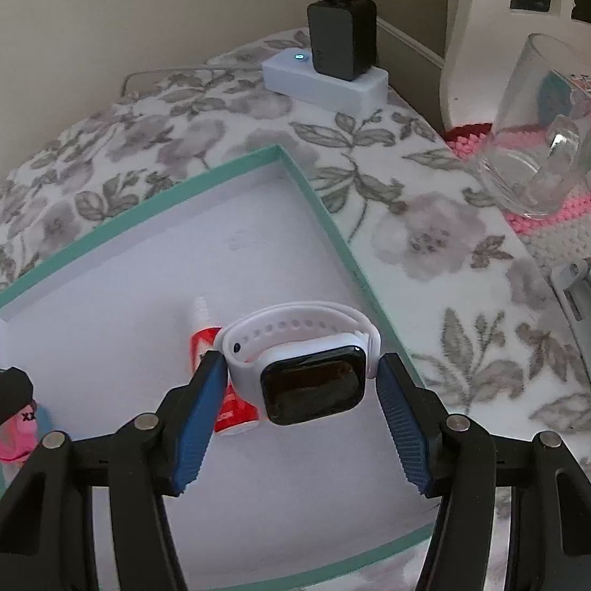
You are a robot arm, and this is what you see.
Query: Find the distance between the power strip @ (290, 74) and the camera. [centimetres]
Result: 25.3 centimetres
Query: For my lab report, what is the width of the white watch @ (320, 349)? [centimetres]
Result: 5.3 centimetres
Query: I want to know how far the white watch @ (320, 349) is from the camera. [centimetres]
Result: 9.9 centimetres
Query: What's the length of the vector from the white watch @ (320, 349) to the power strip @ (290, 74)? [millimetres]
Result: 249 millimetres
